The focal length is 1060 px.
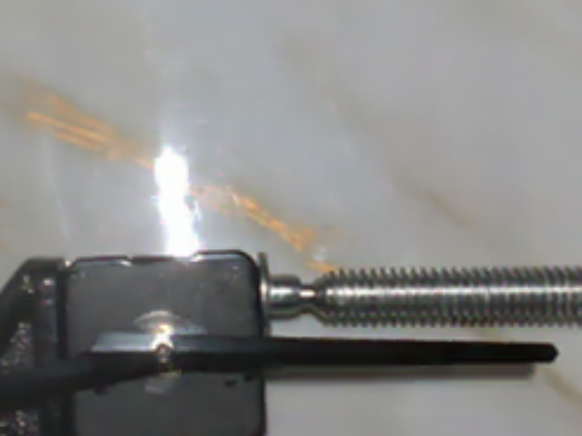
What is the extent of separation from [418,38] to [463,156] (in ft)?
0.129

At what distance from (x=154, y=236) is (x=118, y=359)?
0.047 m

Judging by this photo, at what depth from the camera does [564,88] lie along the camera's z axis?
1.112ft

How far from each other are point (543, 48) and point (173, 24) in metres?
0.115

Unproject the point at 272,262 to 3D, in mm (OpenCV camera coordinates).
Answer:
(-6, 14, 327)

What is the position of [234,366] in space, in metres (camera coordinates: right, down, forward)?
(-0.016, 0.042, 0.296)

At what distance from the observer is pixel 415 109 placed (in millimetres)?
335

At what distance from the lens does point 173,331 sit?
295 mm

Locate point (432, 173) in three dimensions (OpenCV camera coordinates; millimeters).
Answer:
(44, -14, 333)

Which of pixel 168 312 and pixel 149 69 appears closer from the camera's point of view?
pixel 168 312

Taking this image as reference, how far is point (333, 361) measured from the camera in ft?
1.007

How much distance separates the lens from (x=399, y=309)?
314 millimetres

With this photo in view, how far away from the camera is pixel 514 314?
317mm

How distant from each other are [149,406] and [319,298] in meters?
0.059

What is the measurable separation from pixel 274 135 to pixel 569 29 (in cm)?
9.8

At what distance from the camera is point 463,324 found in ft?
1.064

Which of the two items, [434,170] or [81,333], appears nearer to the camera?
[81,333]

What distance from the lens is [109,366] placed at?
293mm

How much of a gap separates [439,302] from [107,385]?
0.099m

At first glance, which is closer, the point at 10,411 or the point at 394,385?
the point at 10,411

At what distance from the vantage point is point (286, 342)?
30.1 cm
